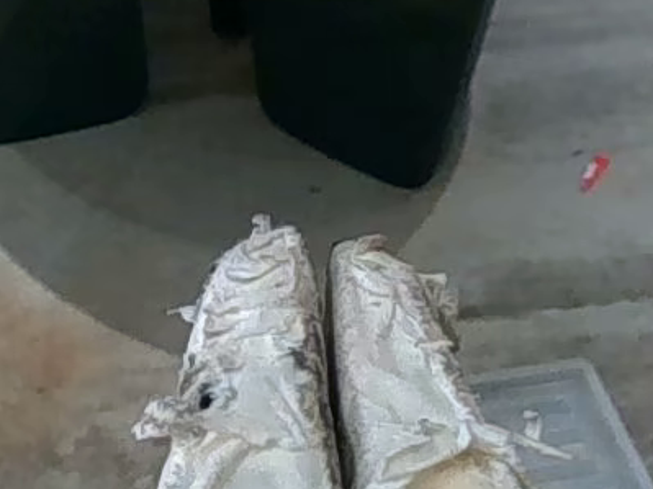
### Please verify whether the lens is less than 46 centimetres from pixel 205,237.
No

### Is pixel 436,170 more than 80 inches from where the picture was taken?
No

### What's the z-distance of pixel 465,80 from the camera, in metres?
1.038 metres

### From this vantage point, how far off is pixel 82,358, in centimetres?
97.0 centimetres

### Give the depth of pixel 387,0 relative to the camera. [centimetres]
100.6 centimetres

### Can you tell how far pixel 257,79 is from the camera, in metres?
1.214 metres

